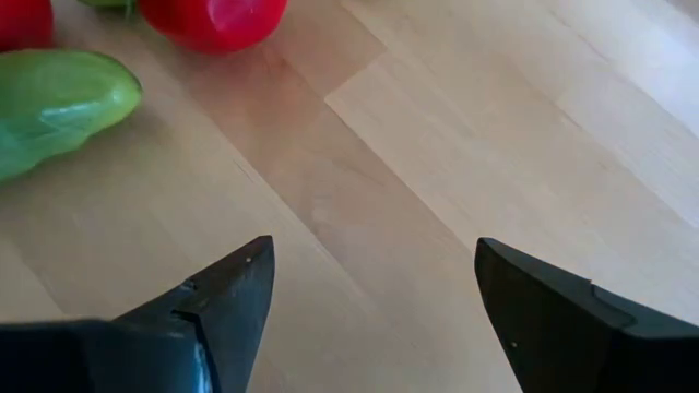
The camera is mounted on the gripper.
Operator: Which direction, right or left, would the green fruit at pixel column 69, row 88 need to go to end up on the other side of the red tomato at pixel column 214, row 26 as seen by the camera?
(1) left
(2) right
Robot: (2) right
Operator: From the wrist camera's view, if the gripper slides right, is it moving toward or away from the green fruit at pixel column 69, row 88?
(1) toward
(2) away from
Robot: (2) away from
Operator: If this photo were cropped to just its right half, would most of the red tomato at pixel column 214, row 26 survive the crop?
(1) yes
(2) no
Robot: (2) no
